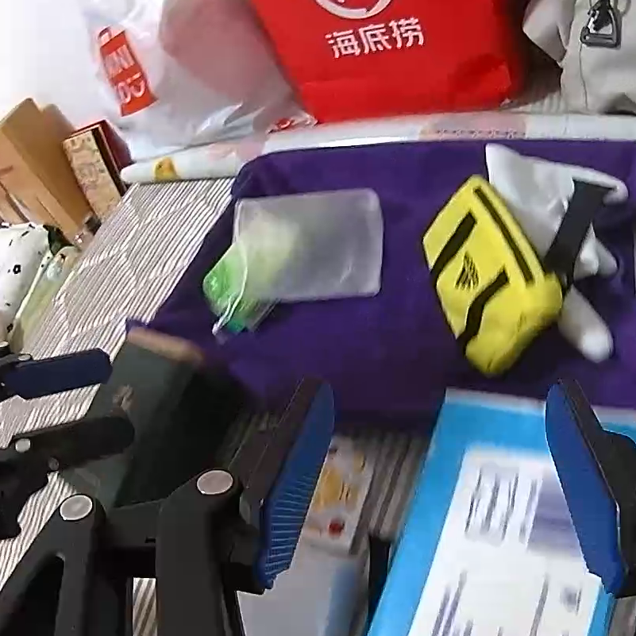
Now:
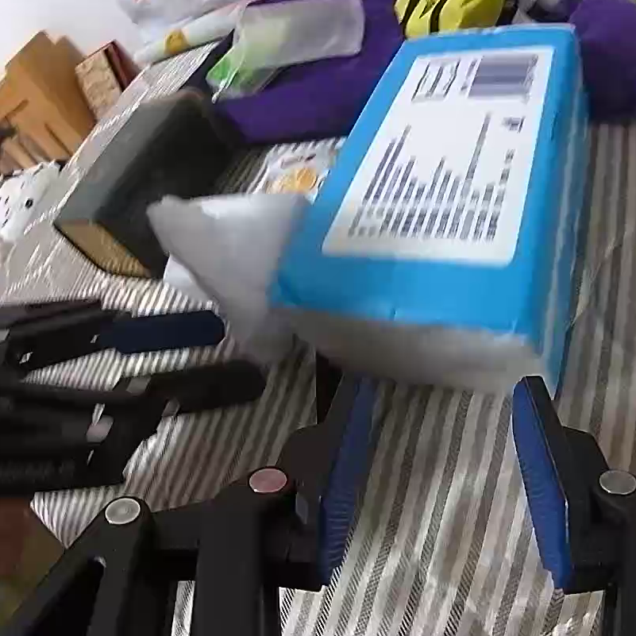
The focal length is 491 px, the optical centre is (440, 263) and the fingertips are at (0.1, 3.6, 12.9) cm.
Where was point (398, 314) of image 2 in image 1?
out of view
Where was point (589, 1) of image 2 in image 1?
out of view
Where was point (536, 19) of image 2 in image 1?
[591, 302]
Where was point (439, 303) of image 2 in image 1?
out of view
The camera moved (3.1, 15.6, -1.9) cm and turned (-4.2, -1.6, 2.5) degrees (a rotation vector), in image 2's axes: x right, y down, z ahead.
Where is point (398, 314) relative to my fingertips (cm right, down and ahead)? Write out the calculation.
Match in image 1: out of view, so can't triangulate
Depth by eye ≈ 13.6 cm
Right of the camera = (x − centre x) × depth / focal length = (398 − 440) × 13.6 / 491 = -1.2 cm
Down from the camera = (y − centre y) × depth / focal length = (314 − 263) × 13.6 / 491 = 1.4 cm
From the fingertips = (right, down, depth) − fingertips = (-1.2, 1.4, 13.6) − (0.1, 3.6, 12.9) = (-1.3, -2.2, 0.7) cm
Between the fingers? no
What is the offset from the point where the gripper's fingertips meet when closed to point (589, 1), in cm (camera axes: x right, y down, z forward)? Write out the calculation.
Match in image 1: out of view, so can't triangulate
Depth by eye ≈ 23.9 cm
Right of the camera ≈ 8.4 cm
Down from the camera ≈ -14.8 cm
From the fingertips = (right, down, depth) − fingertips = (8.4, -14.8, 23.9) − (0.1, 3.6, 12.9) = (8.3, -18.4, 11.0) cm
Between the fingers? no
